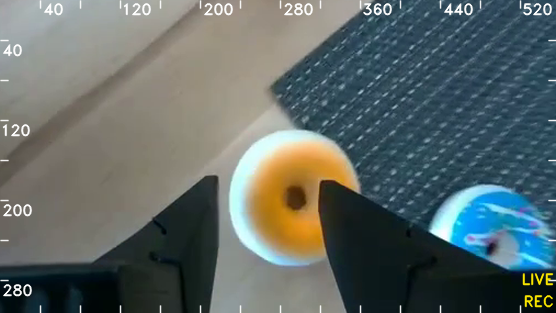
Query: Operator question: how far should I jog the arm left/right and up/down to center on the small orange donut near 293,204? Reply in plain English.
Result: 0.9 cm right and 1.6 cm down.
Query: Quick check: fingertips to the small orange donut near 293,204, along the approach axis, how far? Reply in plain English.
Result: Looks like 2.0 cm.
